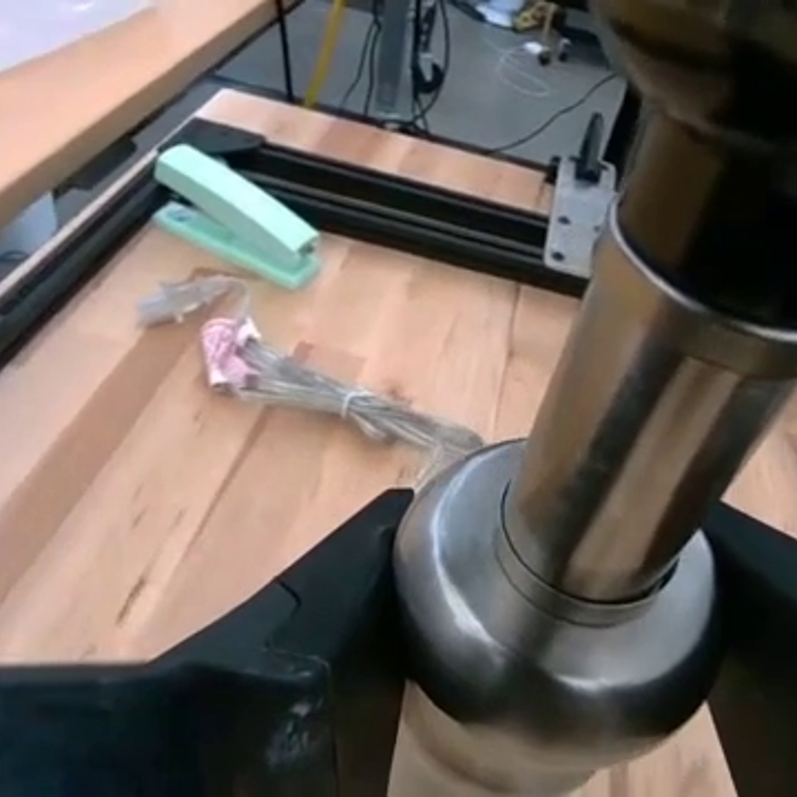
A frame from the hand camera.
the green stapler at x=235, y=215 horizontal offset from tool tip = 16 cm left
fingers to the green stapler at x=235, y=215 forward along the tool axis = 33 cm
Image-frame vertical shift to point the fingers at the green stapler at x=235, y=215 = up
